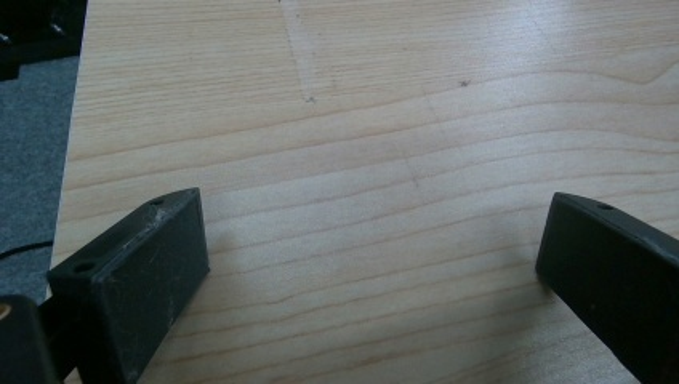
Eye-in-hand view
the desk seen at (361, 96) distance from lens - 12.3cm
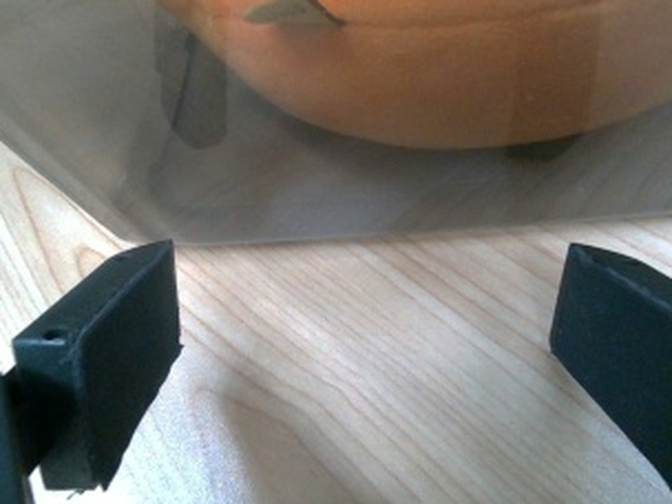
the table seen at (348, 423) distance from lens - 10.3cm
